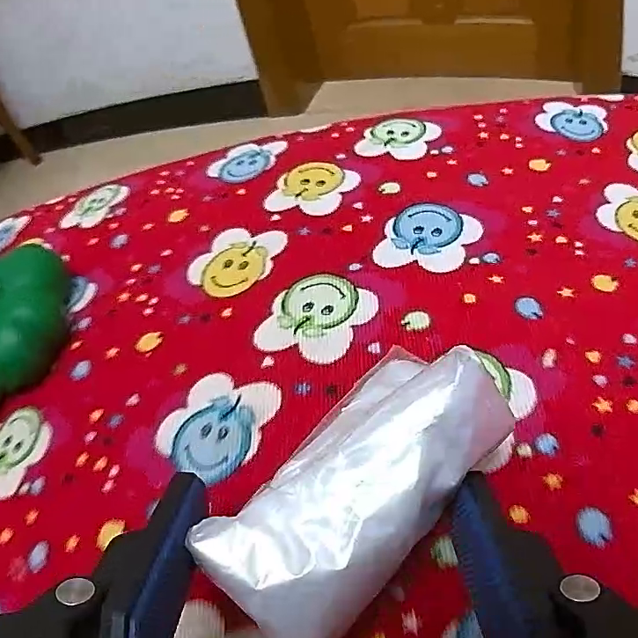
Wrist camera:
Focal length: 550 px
**Question:** Confirm or deny: the white packet seen at (333, 526) is wider than 0.06 m.
**Answer:** No.

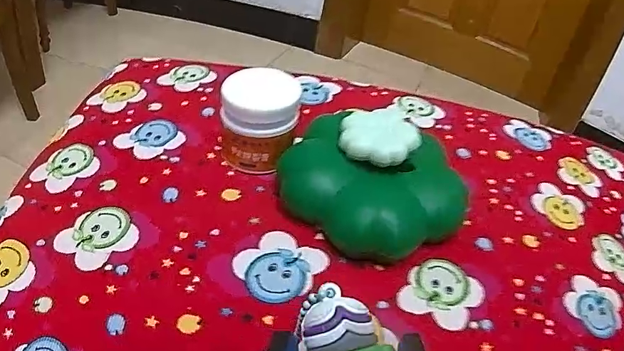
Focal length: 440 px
**Question:** Confirm or deny: the white jar seen at (260, 97) is wider than 0.068 m.
**Answer:** No.

